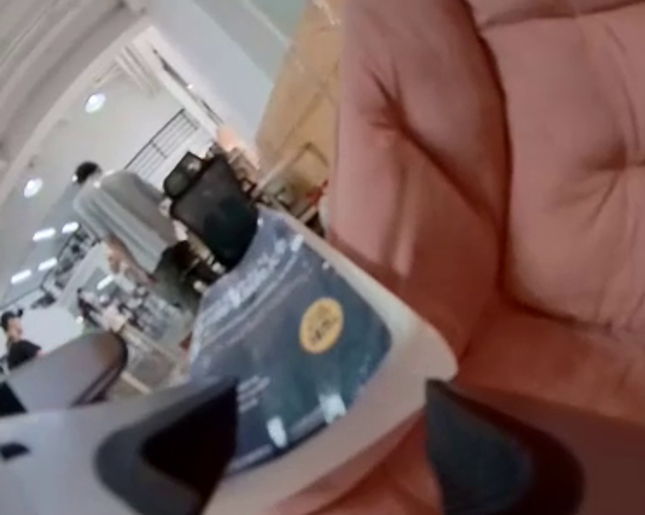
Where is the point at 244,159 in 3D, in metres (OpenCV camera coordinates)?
(-0.903, -1.136, 2.825)

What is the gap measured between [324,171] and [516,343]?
143.6 centimetres

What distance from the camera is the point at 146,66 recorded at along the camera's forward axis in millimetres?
4600

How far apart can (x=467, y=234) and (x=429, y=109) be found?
0.123 m

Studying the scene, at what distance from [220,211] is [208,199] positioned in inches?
4.20

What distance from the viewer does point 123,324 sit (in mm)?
2120

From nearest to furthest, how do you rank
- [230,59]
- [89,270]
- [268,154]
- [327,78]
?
[327,78] < [230,59] < [268,154] < [89,270]

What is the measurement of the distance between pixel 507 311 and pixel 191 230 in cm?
168.3

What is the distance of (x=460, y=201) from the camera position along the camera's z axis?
22.4cm

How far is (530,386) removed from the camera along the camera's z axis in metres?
0.163

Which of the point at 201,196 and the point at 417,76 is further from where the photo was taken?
the point at 201,196

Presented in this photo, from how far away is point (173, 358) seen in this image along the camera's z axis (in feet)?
7.854

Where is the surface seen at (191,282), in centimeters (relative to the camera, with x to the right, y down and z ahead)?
(-77.6, 14.8, 142.4)

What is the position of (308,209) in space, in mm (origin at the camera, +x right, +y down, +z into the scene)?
(-76, -262, 1400)

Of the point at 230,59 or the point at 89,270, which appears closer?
the point at 230,59

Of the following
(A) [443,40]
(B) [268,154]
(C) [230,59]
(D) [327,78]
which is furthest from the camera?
(B) [268,154]

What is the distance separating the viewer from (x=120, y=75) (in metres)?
4.483

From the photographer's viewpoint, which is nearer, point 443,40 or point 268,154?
point 443,40

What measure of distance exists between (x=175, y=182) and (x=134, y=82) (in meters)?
6.152

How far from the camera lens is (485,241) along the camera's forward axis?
221 millimetres

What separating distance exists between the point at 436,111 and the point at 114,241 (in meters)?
1.629

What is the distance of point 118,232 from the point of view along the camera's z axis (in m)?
1.226

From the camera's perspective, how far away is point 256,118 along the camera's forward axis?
186.2 cm
